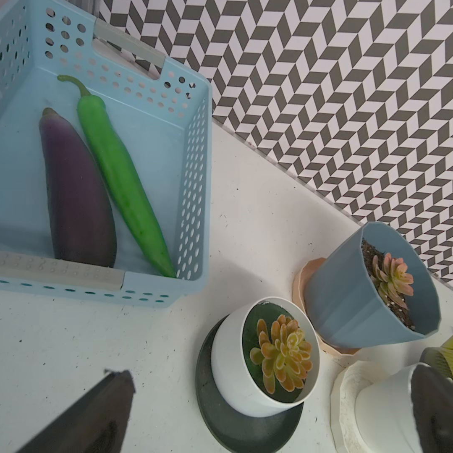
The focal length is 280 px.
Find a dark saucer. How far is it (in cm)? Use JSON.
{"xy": [242, 433], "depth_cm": 28.0}
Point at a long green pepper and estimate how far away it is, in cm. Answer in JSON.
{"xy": [113, 158], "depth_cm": 33.2}
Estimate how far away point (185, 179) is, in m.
0.389
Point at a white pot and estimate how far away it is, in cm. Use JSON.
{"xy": [250, 401], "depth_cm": 24.9}
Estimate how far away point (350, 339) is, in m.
0.348
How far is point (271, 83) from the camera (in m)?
0.466
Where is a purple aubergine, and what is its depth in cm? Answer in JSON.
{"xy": [80, 210], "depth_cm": 27.2}
